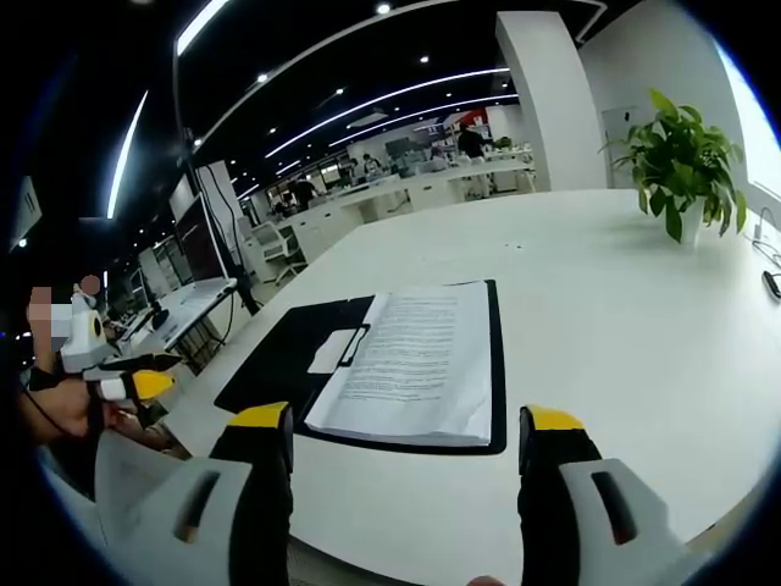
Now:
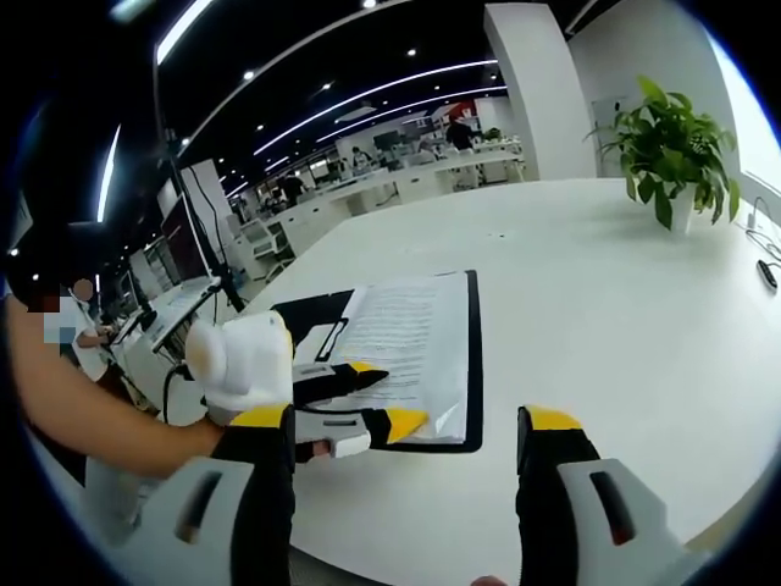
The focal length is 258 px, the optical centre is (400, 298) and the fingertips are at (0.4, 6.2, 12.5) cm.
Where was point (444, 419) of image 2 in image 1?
[469, 421]
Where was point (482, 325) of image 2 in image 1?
[503, 332]
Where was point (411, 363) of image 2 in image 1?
[435, 367]
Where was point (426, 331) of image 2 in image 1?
[449, 337]
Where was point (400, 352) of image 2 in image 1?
[424, 356]
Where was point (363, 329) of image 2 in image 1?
[385, 334]
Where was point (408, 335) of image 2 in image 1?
[430, 340]
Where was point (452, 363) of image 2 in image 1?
[475, 367]
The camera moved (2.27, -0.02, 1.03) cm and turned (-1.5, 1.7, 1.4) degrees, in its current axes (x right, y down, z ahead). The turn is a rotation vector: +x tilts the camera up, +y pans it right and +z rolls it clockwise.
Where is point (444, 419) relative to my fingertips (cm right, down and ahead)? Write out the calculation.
Match in image 1: (469, 421)
Lens distortion: too large to triangulate
Depth ≈ 21.4 cm
Right of the camera ≈ 4.0 cm
Down from the camera ≈ 11.0 cm
Offset = (right, down, depth) − fingertips = (4.0, 11.0, 21.4) − (0.4, 6.2, 12.5) = (3.6, 4.8, 8.9) cm
Would closing now pinch that exact spot? no
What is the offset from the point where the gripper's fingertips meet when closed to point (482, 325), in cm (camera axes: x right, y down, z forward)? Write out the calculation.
Match in image 1: (503, 332)
Lens distortion: too large to triangulate
Depth ≈ 32.5 cm
Right of the camera ≈ 10.8 cm
Down from the camera ≈ 3.5 cm
Offset = (right, down, depth) − fingertips = (10.8, 3.5, 32.5) − (0.4, 6.2, 12.5) = (10.4, -2.7, 20.0) cm
Would closing now pinch that exact spot? no
